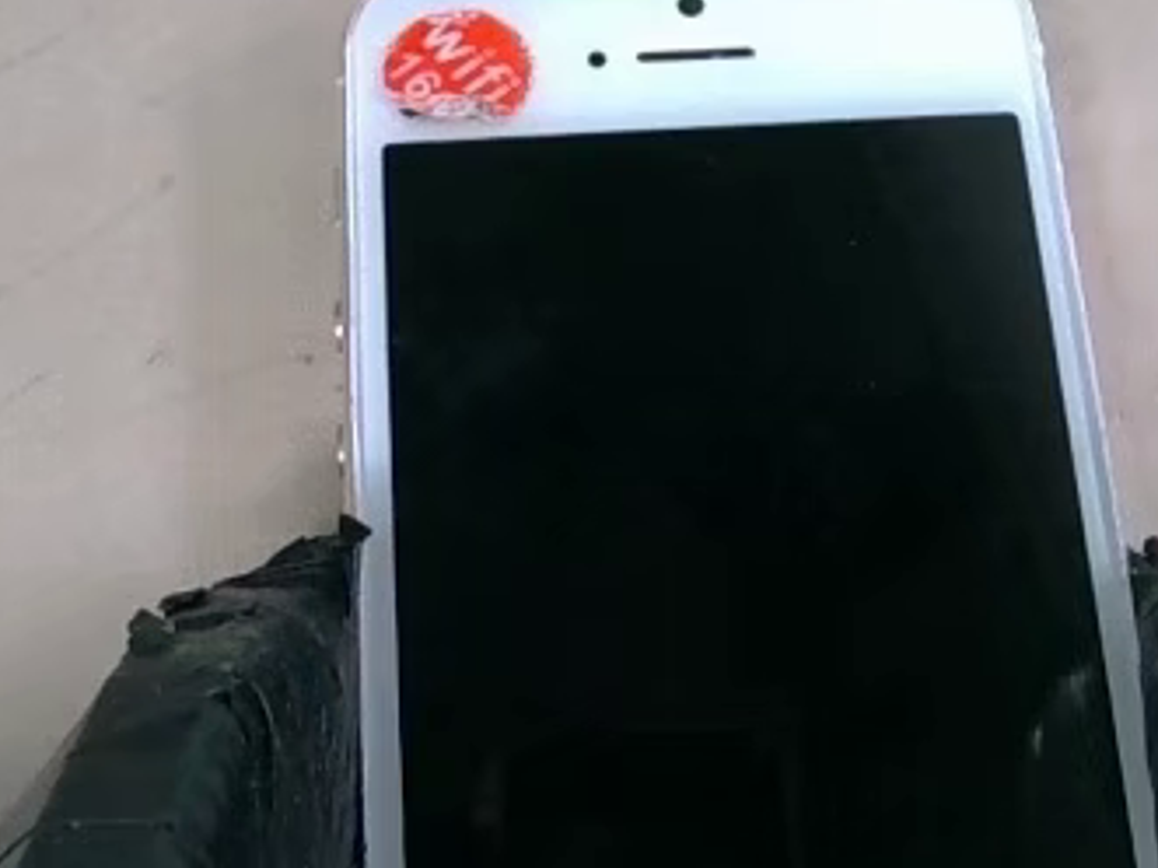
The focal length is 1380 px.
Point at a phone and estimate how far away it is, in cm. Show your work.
Position in the image: (750, 684)
Endpoints: (363, 670), (1135, 641)
Apparent size = sqrt((1135 - 363)**2 + (670 - 641)**2) = 773 px
Physical size ~ 5.5 cm
Distance from the camera = focal length * physical size / apparent size = 1380 * 5.5 / 773 = 9.8 cm
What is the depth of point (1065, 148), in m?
0.124
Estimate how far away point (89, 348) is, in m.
0.115
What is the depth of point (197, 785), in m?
0.066
